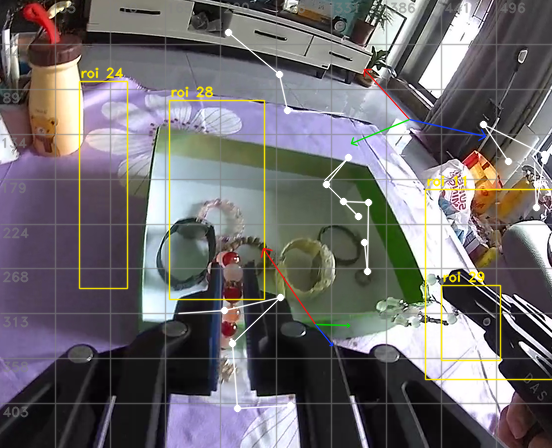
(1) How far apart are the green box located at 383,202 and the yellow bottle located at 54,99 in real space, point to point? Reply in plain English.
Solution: The Euclidean distance from the green box located at 383,202 to the yellow bottle located at 54,99 measures 15.9 inches.
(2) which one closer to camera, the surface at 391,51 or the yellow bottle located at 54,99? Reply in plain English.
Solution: For the surface at 391,51 versus the yellow bottle located at 54,99, closer to the camera is the yellow bottle located at 54,99.
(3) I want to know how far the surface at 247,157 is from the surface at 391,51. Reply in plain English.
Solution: The straight-line distance between the surface at 247,157 and the surface at 391,51 is 111.3 inches.
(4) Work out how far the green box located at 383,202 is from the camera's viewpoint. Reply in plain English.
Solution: Along the camera's viewing axis, the green box located at 383,202 is 14.3 inches out.
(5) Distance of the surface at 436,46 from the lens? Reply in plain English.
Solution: The camera is separated from the surface at 436,46 by 92.8 inches.
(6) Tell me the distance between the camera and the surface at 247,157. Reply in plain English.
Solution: Seen from the camera, the surface at 247,157 lies at a depth of 13.4 inches.
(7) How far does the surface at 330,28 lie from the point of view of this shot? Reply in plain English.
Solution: Along the camera's viewing axis, the surface at 330,28 is 74.1 inches out.
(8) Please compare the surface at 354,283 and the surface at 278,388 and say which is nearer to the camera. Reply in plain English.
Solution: Looking at the surface at 354,283 and the surface at 278,388, what sits nearer the lens is the surface at 278,388.
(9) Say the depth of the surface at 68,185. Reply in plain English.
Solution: Seen from the camera, the surface at 68,185 lies at a depth of 10.8 inches.
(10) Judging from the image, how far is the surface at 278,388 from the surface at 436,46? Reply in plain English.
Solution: The surface at 278,388 and the surface at 436,46 are 131.4 inches apart.
